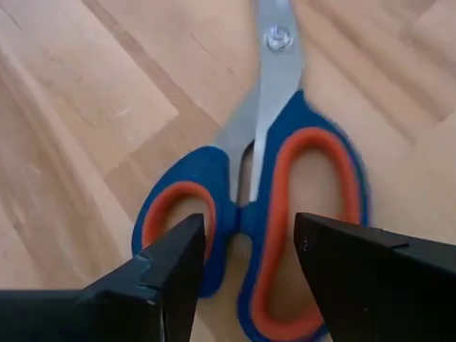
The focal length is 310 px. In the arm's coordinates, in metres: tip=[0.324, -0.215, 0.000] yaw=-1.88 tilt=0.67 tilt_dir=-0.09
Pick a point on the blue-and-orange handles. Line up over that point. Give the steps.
Blue-and-orange handles: pixel (253, 223)
Spot straight below the gripper: (256, 227)
Gap right in the picture: about -0.001 m
Gap up in the picture: about 0.000 m
Picture right, in the arm's axes = (cos(yaw), sin(yaw)) = (cos(-1.88), sin(-1.88)) = (-0.304, -0.953)
Picture up, in the arm's axes = (-sin(yaw), cos(yaw)) = (0.953, -0.304)
Move = gap right * picture right + gap up * picture up = -0.001 * (-0.304, -0.953) + 0.000 * (0.953, -0.304) = (0.000, 0.001) m
Target = tip + move = (0.324, -0.215) + (0.000, 0.001) = (0.324, -0.214) m
Distance to move = sqrt(0.000^2 + 0.001^2) = 0.001 m
Already lined up (within 0.02 m)? 0.001 < 0.02, so yes
